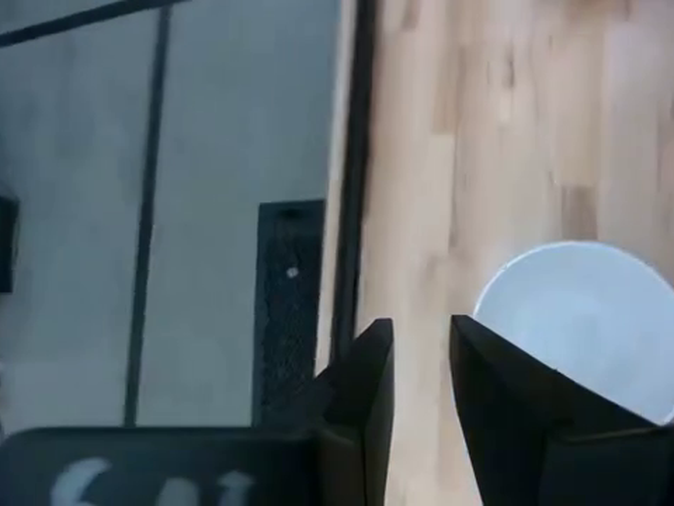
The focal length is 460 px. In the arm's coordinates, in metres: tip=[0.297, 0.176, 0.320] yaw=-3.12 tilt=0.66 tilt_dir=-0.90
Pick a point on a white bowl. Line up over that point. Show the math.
White bowl: at (576, 301)
Going straight down, the gripper lands at: (545, 331)
Error right in the image ≈ 0.027 m
Error up in the image ≈ 0.024 m
Image right, in the arm's axes = (cos(yaw), sin(yaw)) = (cos(-3.12), sin(-3.12)) = (-1.000, -0.022)
Image up, in the arm's axes = (-sin(yaw), cos(yaw)) = (0.022, -1.000)
Move = error right × image right + error up × image up = 0.027 × (-1.000, -0.022) + 0.024 × (0.022, -1.000) = (-0.026, -0.025) m
Target = tip + move = (0.297, 0.176) + (-0.026, -0.025) = (0.271, 0.151) m
Length of the move = √((-0.026)² + (-0.025)²) = 0.036 m
Lined up already (within 0.02 m)? 0.036 ≥ 0.02, so no
